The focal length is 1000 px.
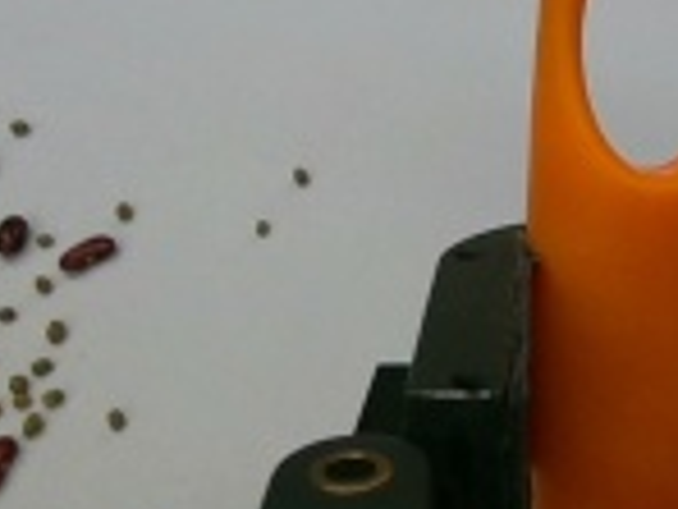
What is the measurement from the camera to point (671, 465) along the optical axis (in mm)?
89

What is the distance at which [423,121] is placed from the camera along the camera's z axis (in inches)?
12.15

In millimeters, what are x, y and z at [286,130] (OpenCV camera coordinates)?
(-15, -38, 319)

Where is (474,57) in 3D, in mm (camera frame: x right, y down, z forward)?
(44, -64, 321)

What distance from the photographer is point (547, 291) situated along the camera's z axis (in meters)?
0.091

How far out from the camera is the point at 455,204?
28.5 cm

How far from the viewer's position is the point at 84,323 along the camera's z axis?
0.292m

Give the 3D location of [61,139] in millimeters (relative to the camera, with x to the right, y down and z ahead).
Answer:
(-85, -37, 341)

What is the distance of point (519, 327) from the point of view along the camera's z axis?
82mm

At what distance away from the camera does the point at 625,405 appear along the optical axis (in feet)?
0.290

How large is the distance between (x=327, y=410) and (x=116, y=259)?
0.281 feet

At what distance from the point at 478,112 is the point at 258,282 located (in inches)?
3.32

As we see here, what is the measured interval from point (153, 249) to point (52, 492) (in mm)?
74

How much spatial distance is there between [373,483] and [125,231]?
0.250 m

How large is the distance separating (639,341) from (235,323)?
20.0 centimetres

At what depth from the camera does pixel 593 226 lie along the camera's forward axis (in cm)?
8.5

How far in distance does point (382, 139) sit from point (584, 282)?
8.81 inches

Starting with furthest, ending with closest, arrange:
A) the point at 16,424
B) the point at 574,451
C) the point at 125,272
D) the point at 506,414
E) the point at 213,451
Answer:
the point at 125,272
the point at 16,424
the point at 213,451
the point at 574,451
the point at 506,414

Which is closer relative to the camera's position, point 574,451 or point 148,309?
point 574,451

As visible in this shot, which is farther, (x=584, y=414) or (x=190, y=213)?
(x=190, y=213)

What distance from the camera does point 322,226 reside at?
0.961 ft

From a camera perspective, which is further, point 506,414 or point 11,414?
point 11,414

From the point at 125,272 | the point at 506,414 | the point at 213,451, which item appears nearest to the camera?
the point at 506,414
